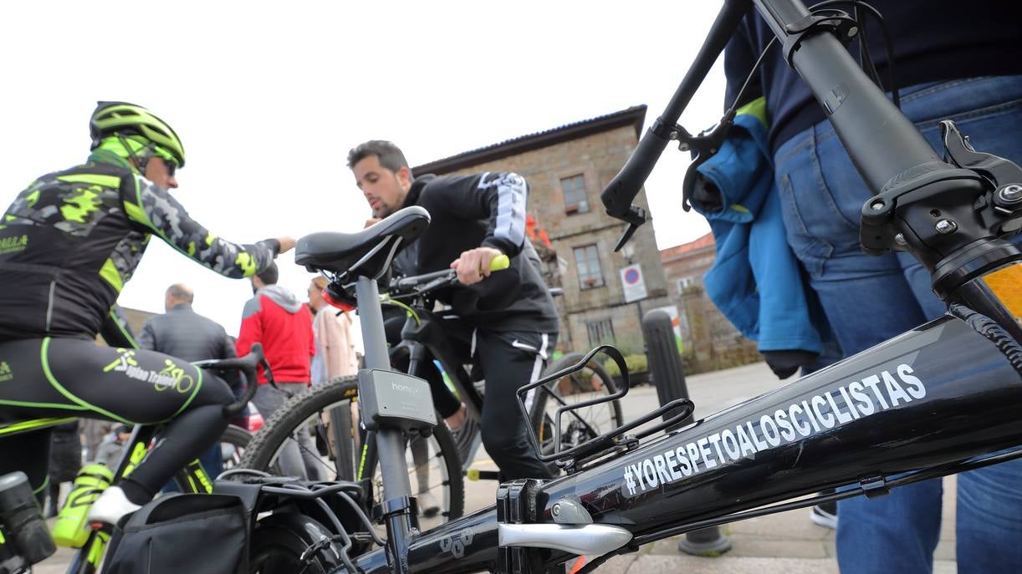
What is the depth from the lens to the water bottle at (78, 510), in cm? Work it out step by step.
Edges: (101, 463), (63, 547)
Physical span parallel to the image plane ≈ 31.2 cm
Span in the image = √((101 - 63)² + (547 - 463)²) = 92 px
Focal length ≈ 540 px
Depth = focal length × physical span / span in the image = 540 × 31.2 / 92 = 183.1 cm
